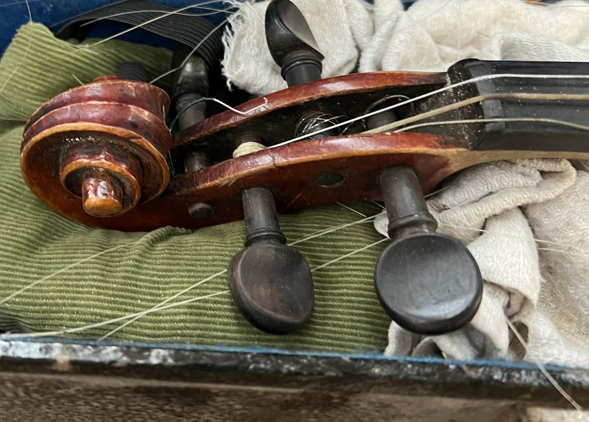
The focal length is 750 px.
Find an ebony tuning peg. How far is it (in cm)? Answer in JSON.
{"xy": [420, 258], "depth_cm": 17.4}
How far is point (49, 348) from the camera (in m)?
0.160
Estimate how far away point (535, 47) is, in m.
0.220
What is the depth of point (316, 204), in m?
0.215
